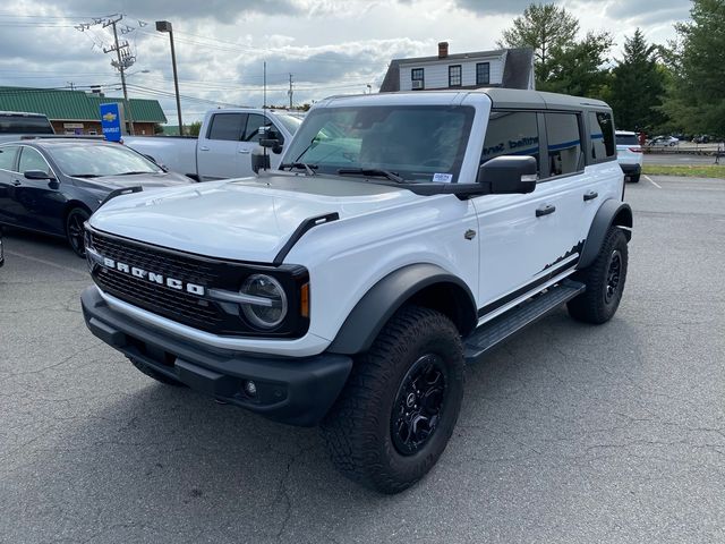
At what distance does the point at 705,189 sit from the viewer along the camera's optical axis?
16.2 metres

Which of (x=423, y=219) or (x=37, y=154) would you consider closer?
(x=423, y=219)

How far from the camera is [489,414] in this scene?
341 centimetres

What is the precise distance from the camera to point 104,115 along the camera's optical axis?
1892 cm

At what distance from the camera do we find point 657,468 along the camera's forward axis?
2838 mm

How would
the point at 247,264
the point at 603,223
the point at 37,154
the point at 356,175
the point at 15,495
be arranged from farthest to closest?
the point at 37,154
the point at 603,223
the point at 356,175
the point at 15,495
the point at 247,264

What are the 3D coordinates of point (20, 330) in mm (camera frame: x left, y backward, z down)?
(2985, -4766, 510)

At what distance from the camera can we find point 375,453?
2.42 metres

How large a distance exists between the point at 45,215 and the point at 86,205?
101cm

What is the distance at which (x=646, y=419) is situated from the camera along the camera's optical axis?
3.33m

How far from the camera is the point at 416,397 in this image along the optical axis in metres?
2.71

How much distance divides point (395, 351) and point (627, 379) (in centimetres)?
231

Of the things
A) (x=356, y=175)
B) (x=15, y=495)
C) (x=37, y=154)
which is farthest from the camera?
(x=37, y=154)

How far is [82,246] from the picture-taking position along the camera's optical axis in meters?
7.25

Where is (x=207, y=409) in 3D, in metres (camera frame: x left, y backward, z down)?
(0.98, -3.45, 0.87)

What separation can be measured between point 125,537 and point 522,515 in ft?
5.83

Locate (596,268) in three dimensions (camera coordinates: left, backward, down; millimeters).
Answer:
(-1971, -4594, -33)

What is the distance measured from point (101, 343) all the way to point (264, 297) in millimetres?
2886

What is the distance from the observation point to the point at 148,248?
250cm

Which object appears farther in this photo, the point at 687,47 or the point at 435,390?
the point at 687,47

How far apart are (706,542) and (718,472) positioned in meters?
0.63

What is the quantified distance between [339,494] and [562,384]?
191 cm

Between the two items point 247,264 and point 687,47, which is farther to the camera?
point 687,47
